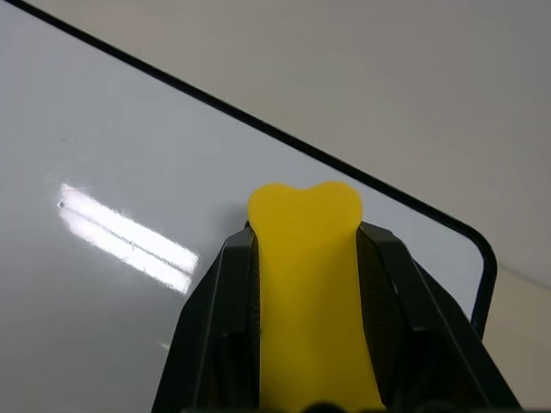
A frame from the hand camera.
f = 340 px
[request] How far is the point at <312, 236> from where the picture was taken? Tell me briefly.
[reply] About 9 cm from the camera.
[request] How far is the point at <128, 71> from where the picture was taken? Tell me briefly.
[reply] About 14 cm from the camera.
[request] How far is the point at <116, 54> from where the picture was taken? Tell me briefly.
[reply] About 14 cm from the camera.
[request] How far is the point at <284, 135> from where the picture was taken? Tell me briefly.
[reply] About 14 cm from the camera.
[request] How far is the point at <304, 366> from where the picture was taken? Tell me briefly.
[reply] About 8 cm from the camera.
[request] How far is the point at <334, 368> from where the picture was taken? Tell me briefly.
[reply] About 8 cm from the camera.
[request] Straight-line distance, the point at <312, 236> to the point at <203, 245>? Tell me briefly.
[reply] Looks like 4 cm.
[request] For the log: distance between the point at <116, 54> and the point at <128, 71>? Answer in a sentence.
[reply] The distance is about 1 cm.
